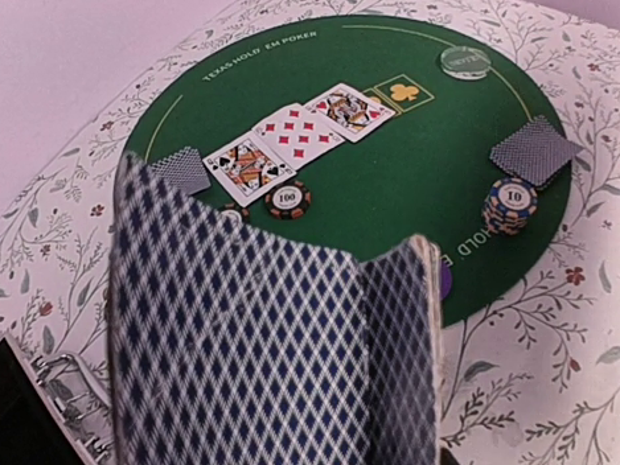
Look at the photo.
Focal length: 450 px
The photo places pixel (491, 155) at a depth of 0.397 m.
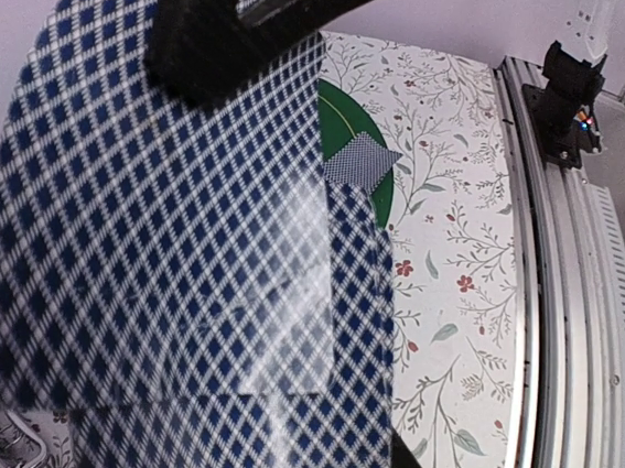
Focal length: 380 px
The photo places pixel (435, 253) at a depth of 0.359 m.
